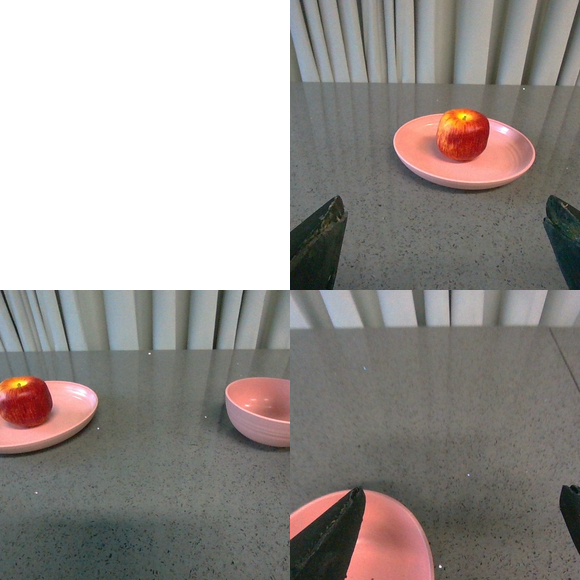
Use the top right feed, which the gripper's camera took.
The apple located at (462, 134), left or right of the fingertips, and how much?
Right by 5 centimeters.

Please estimate how far the plate located at (510, 163) lies ahead of the gripper tips along its pointing axis.
Approximately 20 centimeters.

Tell me the sideways distance I'd have to cover to line up with the plate located at (510, 163).
Right by 12 centimeters.

